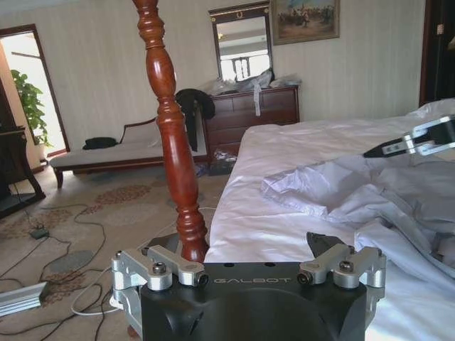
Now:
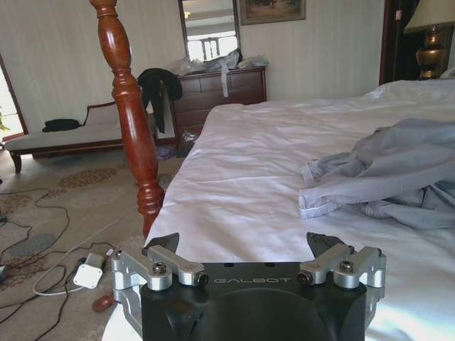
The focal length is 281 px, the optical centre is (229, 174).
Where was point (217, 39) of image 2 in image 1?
[247, 58]
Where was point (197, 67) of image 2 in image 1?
[230, 87]
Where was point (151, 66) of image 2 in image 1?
[185, 87]
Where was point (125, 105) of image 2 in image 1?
[169, 132]
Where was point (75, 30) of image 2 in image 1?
[116, 55]
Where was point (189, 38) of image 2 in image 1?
[221, 58]
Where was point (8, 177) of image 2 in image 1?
[51, 192]
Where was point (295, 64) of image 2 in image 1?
[328, 82]
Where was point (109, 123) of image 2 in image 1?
[143, 141]
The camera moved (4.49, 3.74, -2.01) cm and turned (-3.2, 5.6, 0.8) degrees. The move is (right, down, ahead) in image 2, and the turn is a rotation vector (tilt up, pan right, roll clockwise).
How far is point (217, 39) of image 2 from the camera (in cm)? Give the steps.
In image 1: (247, 58)
Lens distortion: small
With the camera's turn undone = (247, 58) rotated by (3.2, -5.6, -0.8) degrees = (218, 39)
Shift in x = 218 - 217 = 1 px, too small to triangulate
Depth ≈ 353.2 cm
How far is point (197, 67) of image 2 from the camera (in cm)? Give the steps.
In image 1: (230, 87)
Lens distortion: small
With the camera's turn undone = (230, 87) rotated by (3.2, -5.6, -0.8) degrees = (201, 69)
Shift in x = 201 - 197 = 4 px, too small to triangulate
Depth ≈ 330.1 cm
